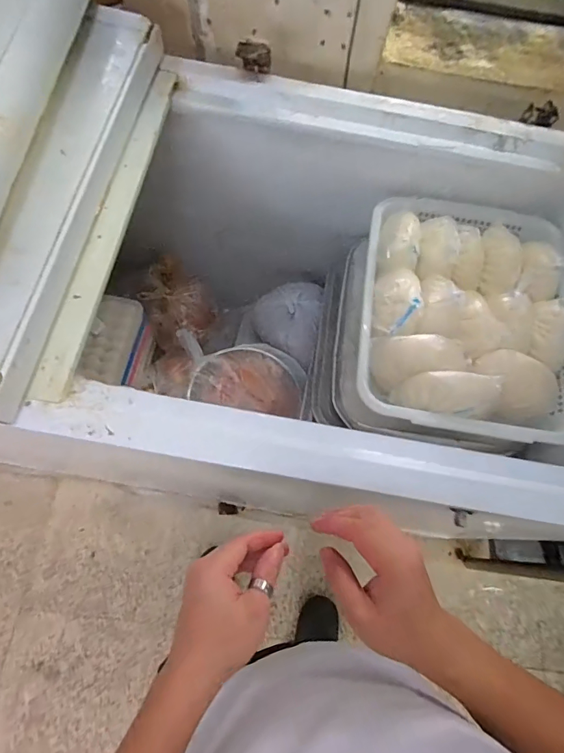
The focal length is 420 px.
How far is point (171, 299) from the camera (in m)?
1.063
